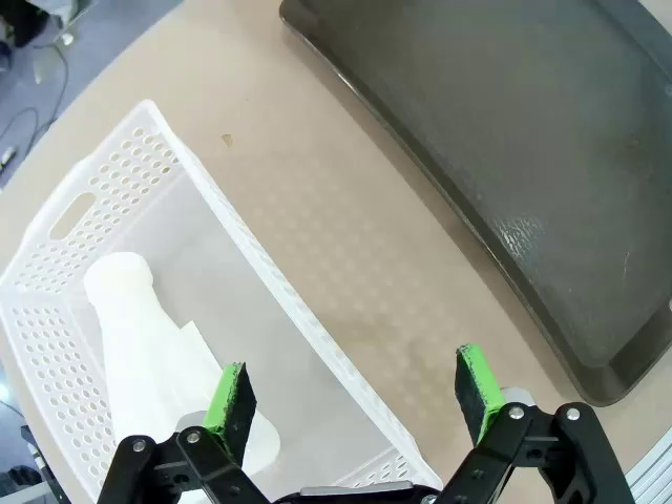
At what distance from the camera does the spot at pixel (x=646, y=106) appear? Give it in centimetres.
Somewhere near 22.6 centimeters.
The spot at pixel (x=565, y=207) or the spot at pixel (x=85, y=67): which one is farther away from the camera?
The more distant is the spot at pixel (x=85, y=67).
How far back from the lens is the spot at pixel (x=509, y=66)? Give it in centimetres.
The depth is 24.8 centimeters.
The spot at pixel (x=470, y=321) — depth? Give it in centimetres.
23.4 centimeters or so.
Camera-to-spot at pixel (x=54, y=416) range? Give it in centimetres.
Maybe 20.2 centimeters.
